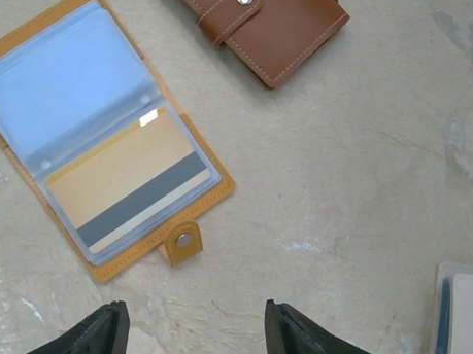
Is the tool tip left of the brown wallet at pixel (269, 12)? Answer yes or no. Yes.
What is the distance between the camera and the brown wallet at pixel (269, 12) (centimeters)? Roughly 27.5 cm.
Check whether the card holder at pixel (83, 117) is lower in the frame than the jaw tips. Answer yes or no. No.
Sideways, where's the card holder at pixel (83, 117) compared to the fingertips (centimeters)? 6.7 cm left.
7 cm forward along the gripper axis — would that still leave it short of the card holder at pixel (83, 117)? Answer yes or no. Yes.
